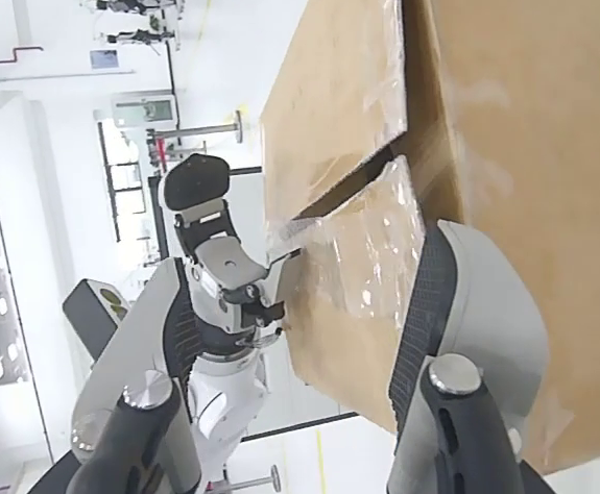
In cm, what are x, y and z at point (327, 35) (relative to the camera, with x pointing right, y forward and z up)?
(1.4, 26.1, 10.5)

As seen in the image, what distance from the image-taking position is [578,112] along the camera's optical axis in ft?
0.631

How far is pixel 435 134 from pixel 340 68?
79 mm

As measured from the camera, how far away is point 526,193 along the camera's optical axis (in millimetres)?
183

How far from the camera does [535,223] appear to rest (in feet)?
0.601

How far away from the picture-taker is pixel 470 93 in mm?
181

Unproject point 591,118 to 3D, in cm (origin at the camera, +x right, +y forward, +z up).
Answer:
(11.3, 19.3, 4.7)

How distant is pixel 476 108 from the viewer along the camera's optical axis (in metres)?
0.181

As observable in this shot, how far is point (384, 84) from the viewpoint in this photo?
0.192m

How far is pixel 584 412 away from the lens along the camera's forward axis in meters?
0.180

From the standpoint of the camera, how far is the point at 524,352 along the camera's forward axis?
0.298ft

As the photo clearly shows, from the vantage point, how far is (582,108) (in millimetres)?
193

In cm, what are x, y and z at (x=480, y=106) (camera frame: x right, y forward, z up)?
(6.5, 18.2, 4.8)
